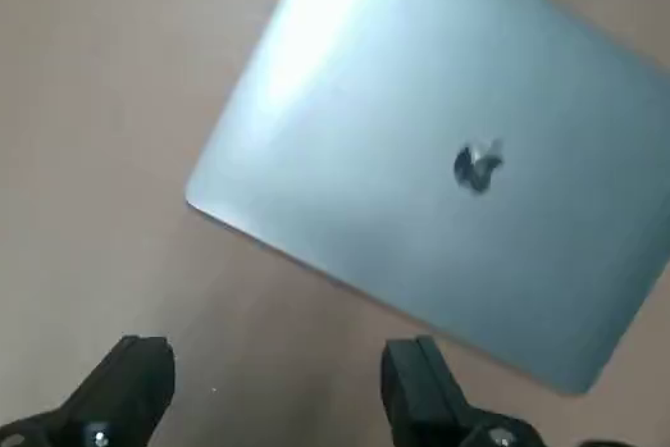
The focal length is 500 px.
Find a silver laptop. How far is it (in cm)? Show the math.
Location: (429, 136)
Endpoints: (388, 303), (545, 0)
Size in the image = √((545 − 388)² + (303 − 0)²) = 341 px
Actual size ≈ 21.7 cm
Distance from the camera = focal length × actual size / size in the image = 500 × 21.7 / 341 = 31.8 cm
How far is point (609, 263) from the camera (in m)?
0.33
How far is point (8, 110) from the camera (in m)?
0.30
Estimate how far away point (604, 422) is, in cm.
34.5
